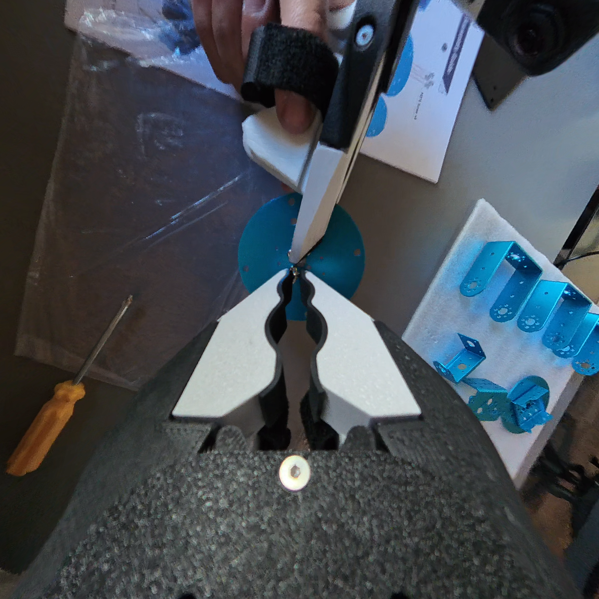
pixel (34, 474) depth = 7.4 in
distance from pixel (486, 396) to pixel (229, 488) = 12.3 in
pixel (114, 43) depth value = 6.1 in
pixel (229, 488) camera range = 1.9 in
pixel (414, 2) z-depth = 4.2 in
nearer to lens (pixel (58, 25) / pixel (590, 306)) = pixel (58, 25)
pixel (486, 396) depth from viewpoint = 10.5 in
